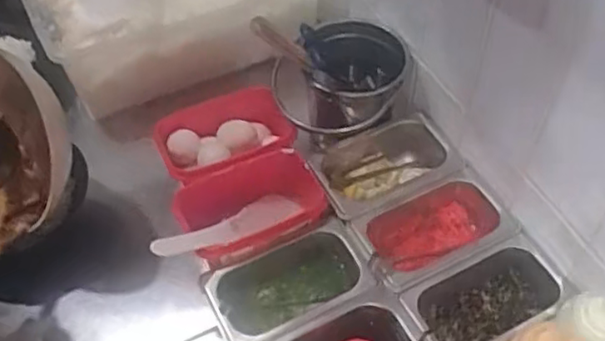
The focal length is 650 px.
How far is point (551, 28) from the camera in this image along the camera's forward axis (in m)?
0.57

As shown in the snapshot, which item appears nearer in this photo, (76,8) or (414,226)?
(414,226)

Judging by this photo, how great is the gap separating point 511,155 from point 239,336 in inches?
13.69

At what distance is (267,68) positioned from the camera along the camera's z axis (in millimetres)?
922

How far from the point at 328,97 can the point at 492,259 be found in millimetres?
269

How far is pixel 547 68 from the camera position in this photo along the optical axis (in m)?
0.61

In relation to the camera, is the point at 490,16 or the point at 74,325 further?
the point at 74,325

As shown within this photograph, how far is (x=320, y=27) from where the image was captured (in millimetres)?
887

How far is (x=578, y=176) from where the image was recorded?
61.7 cm

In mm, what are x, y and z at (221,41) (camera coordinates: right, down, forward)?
(-112, -178, 923)

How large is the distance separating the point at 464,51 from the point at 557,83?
0.14m

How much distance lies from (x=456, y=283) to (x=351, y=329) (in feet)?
0.49

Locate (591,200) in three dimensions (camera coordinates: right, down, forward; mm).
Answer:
(273, 28, 610)

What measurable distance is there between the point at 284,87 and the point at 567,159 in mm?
349

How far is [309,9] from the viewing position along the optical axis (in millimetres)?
915

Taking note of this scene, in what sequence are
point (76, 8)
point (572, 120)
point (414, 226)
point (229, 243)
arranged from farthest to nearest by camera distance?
point (76, 8), point (414, 226), point (229, 243), point (572, 120)

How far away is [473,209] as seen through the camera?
2.526 ft

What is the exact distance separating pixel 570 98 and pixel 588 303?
0.18m

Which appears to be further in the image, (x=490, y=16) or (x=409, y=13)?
(x=409, y=13)

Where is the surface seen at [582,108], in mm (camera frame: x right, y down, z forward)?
(252, -55, 585)

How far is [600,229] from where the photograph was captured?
1.988 ft

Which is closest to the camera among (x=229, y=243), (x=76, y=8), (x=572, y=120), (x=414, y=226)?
(x=572, y=120)

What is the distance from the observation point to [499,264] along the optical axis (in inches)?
28.56
